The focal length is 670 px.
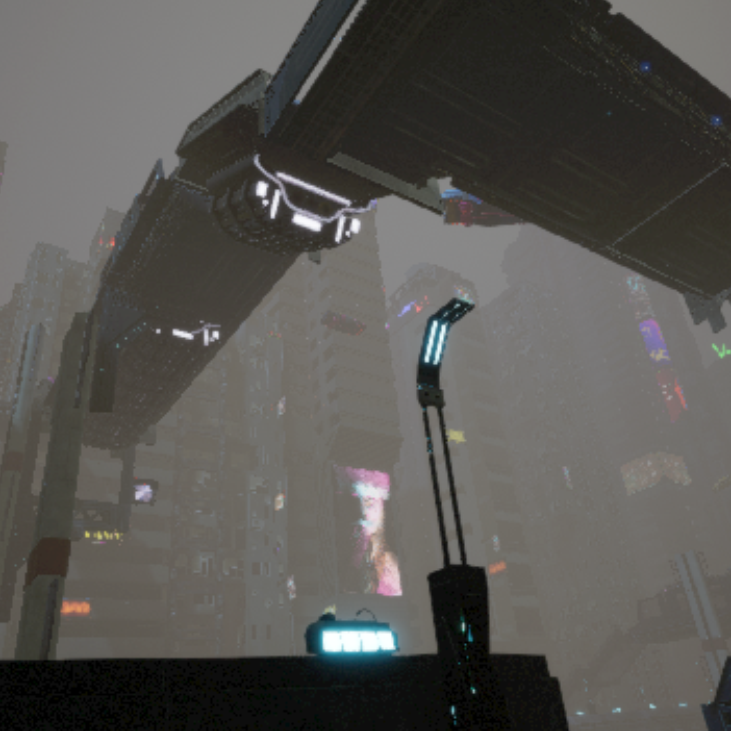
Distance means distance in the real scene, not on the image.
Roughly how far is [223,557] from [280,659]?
58.2m

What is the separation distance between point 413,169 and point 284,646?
57.8m

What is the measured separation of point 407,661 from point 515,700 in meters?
1.82

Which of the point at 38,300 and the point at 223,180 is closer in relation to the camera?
the point at 223,180

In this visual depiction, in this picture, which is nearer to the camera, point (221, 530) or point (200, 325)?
point (200, 325)

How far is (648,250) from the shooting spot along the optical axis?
2155 cm

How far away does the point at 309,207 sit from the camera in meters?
18.6

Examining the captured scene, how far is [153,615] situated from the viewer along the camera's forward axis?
184ft

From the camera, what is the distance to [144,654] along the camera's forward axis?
5435 centimetres

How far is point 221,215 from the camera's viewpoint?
2062 centimetres

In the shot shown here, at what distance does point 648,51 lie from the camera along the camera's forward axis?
1607 centimetres

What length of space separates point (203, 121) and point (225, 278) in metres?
6.36

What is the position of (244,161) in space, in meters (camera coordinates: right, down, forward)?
(-3.33, -5.58, 18.26)

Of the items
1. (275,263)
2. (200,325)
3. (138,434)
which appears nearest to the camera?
(275,263)

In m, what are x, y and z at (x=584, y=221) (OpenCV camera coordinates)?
(6.51, -4.30, 20.02)

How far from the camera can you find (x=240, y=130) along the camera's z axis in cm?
1744

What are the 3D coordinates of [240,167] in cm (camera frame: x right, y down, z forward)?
(-349, -549, 1851)

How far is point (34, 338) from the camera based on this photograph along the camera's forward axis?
3828cm

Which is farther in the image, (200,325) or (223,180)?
(200,325)

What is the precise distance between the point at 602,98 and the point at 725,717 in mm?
14274

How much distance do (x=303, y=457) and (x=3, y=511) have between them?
4683 cm

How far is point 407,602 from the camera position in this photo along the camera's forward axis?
7299cm

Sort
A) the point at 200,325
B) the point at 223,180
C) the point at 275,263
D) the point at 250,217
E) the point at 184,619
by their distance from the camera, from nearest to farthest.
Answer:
the point at 250,217 → the point at 223,180 → the point at 275,263 → the point at 200,325 → the point at 184,619
